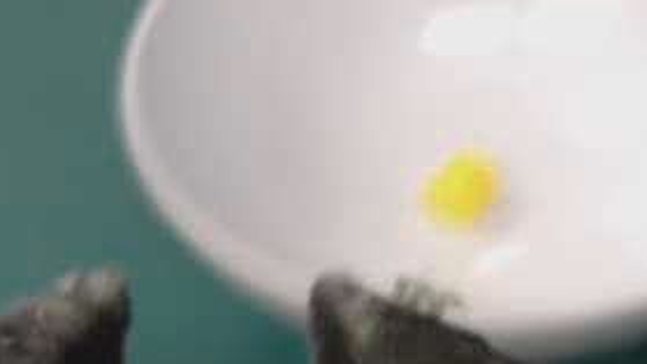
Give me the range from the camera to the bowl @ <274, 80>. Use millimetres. 373 millimetres
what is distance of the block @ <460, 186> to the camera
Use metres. 0.352 metres
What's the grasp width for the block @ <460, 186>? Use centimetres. 1.8 centimetres
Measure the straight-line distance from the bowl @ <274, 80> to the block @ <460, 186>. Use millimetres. 55 millimetres
